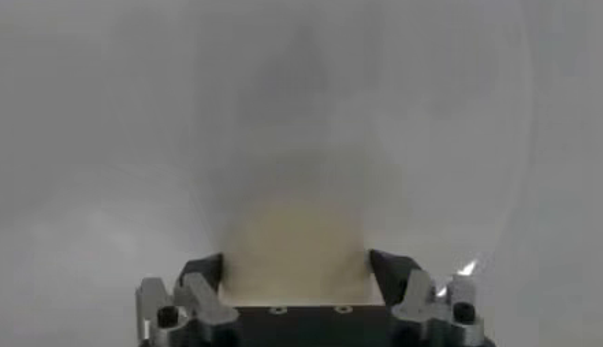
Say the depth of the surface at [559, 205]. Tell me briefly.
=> Approximately 29.4 centimetres.
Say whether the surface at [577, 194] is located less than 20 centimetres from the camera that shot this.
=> no
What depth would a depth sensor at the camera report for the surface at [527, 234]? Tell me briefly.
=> I'd estimate 28.9 centimetres.
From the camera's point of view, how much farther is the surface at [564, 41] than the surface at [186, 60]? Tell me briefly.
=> 6.6 centimetres, approximately.
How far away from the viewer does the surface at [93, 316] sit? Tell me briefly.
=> 21.5 centimetres from the camera.
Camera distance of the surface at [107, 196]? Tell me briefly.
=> That's 21.0 centimetres.
